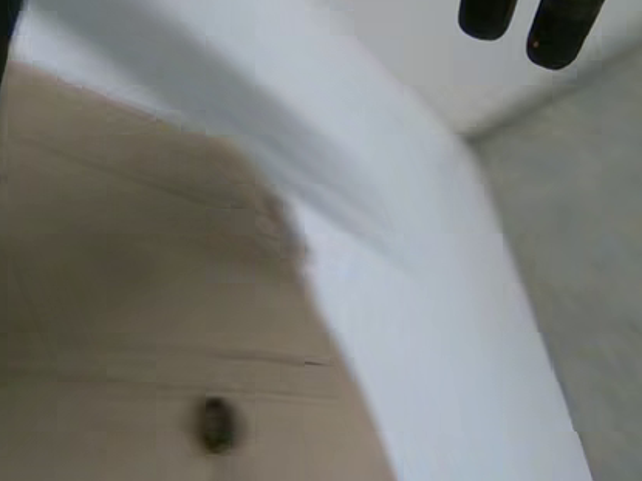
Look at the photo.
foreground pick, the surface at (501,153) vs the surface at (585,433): surface at (585,433)
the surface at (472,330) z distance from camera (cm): 57.4
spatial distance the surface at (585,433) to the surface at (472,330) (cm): 19.9
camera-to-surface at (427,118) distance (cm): 81.3
